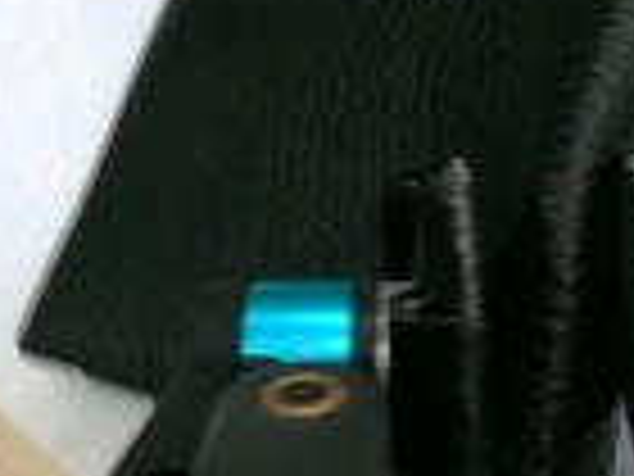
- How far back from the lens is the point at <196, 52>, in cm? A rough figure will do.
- 17 centimeters.
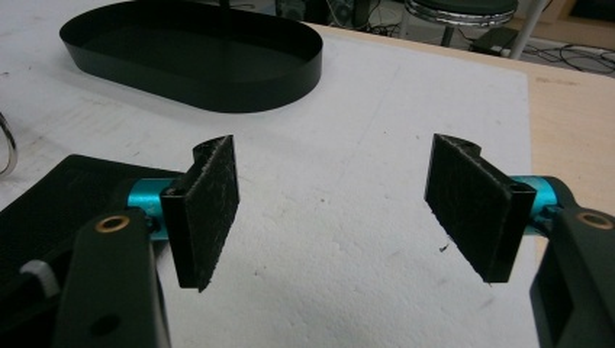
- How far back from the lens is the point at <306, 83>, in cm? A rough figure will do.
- 29 centimeters.
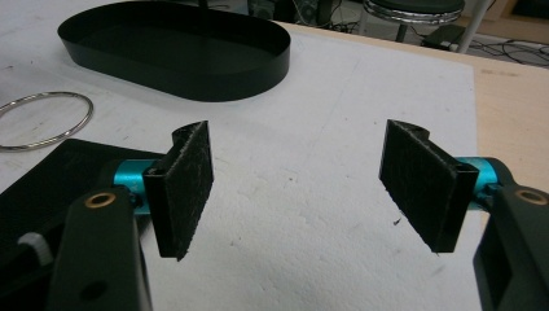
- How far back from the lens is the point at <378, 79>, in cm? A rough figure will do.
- 30 centimeters.
